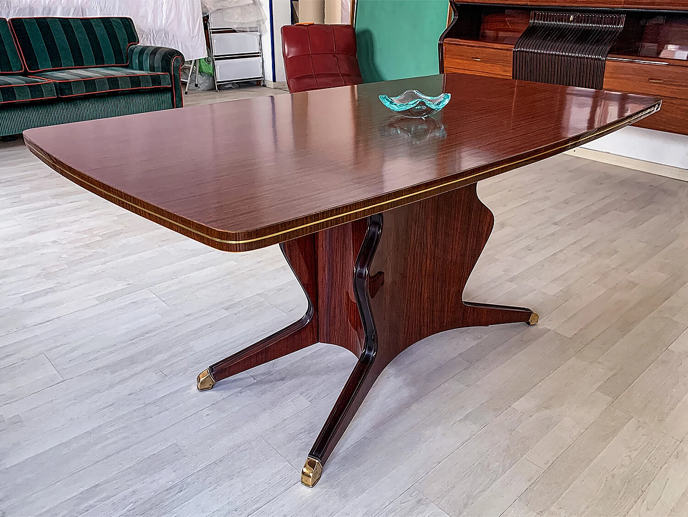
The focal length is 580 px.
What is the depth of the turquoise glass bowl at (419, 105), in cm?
155.1
